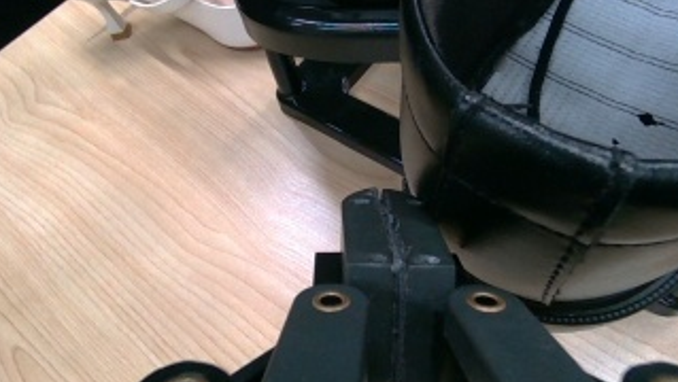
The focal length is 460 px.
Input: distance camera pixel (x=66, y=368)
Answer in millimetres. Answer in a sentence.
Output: Measured from the camera, pixel (x=66, y=368) is 262 millimetres away.
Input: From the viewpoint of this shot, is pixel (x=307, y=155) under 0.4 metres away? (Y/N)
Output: Y
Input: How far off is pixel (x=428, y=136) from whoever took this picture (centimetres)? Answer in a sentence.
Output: Pixel (x=428, y=136) appears at a camera distance of 8.1 centimetres.
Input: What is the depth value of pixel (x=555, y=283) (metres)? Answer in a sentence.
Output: Pixel (x=555, y=283) has a depth from the camera of 0.091 metres.
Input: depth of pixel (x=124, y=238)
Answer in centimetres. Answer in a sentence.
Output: From the lens, pixel (x=124, y=238) is about 29.9 centimetres away.
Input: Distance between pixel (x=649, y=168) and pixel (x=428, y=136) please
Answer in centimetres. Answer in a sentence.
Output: The direct distance between pixel (x=649, y=168) and pixel (x=428, y=136) works out to 3.3 centimetres.
